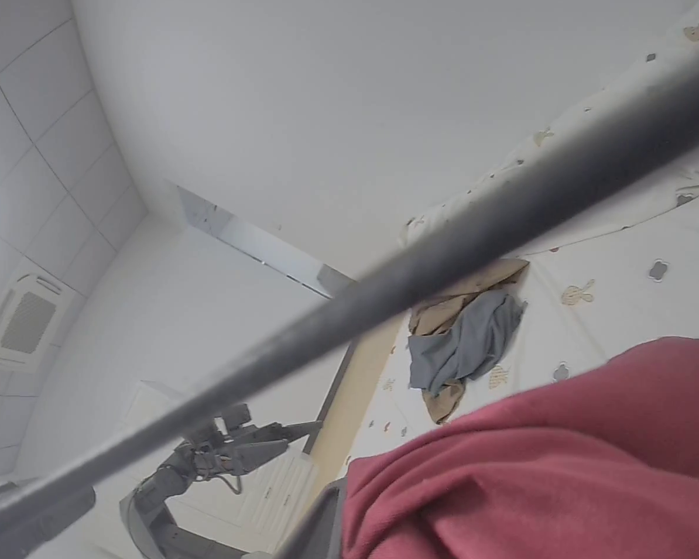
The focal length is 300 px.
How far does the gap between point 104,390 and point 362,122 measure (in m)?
3.163

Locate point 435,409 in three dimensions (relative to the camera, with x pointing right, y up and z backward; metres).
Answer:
(0.236, -0.350, -0.757)

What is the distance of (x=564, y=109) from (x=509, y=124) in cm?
20.7

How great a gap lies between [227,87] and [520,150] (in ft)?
4.533

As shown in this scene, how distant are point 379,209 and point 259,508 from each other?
2.603 meters

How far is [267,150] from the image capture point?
167.3cm

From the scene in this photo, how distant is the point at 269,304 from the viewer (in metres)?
3.259

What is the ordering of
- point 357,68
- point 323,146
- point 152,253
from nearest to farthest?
point 357,68, point 323,146, point 152,253

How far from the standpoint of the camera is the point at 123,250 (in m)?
2.948

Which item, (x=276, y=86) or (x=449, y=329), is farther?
(x=276, y=86)

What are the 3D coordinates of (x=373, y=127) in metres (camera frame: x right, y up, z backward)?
(0.100, 0.670, -1.283)

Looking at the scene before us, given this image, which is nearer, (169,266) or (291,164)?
(291,164)

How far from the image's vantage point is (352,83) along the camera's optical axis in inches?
45.06

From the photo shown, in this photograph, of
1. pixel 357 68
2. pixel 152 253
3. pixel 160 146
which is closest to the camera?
pixel 357 68

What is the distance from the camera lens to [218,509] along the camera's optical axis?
205.5 cm

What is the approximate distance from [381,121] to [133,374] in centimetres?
300.8

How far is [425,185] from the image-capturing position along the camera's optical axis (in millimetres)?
1416

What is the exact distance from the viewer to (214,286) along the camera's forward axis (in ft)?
10.260

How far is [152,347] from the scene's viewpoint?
8.784ft

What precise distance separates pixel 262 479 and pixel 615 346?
277.9 centimetres

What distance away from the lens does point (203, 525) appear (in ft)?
6.438

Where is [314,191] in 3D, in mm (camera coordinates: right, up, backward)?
(-211, 533, -1823)

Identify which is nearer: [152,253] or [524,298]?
[524,298]
